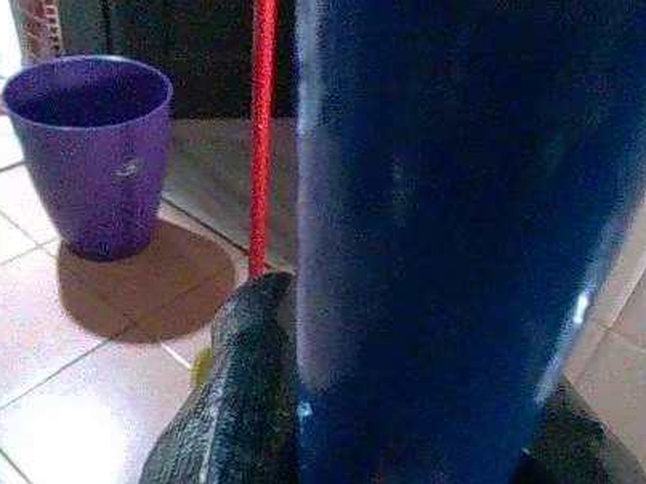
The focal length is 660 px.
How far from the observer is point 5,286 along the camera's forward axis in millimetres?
1089

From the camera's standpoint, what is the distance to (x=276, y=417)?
6.0cm

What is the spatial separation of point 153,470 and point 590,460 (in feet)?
0.14

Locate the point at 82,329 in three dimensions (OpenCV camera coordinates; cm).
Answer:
(-39.3, 14.3, 104.7)

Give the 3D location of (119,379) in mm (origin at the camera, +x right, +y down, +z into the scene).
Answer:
(-313, 211, 982)

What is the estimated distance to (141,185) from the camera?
112.1 cm

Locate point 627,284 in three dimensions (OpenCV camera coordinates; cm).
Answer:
(38.9, 5.5, 82.3)

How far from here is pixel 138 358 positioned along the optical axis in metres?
1.02

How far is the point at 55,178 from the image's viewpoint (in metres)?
1.06

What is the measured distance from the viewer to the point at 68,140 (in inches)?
39.40

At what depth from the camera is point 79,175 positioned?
1.05m

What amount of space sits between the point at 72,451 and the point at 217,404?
922mm

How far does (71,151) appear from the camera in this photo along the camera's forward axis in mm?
1015

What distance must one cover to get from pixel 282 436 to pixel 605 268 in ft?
0.10

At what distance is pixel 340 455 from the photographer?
0.05 metres
